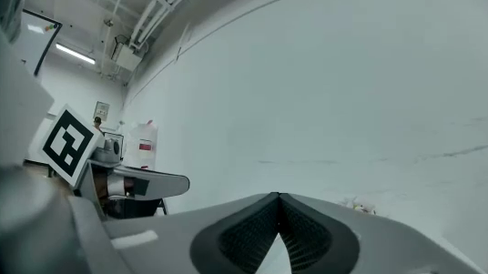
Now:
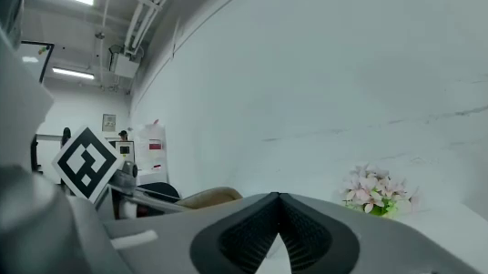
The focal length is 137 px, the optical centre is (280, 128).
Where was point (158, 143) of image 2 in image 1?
[149, 144]
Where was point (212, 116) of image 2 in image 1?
[208, 128]
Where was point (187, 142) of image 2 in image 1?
[178, 149]
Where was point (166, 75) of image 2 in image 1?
[167, 76]
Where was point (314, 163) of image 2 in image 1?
[304, 190]
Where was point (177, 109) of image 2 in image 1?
[173, 114]
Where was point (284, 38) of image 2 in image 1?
[290, 65]
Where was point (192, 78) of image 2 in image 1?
[193, 86]
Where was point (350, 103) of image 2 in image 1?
[345, 137]
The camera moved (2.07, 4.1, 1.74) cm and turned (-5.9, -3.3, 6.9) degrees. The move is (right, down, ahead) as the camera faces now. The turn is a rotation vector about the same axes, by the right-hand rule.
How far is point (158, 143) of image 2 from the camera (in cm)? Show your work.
Same point in image 1: (149, 144)
Lens distortion: too large to triangulate
Depth by eye ~ 109.8 cm
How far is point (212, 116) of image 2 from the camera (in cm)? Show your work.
Same point in image 1: (208, 128)
Lens distortion: small
Without the rotation = (208, 128) rotated by (5.9, 3.3, -6.9) degrees = (217, 122)
Parallax in y = 122 - 116 = 6 px, too small to triangulate
Depth by eye ~ 75.5 cm
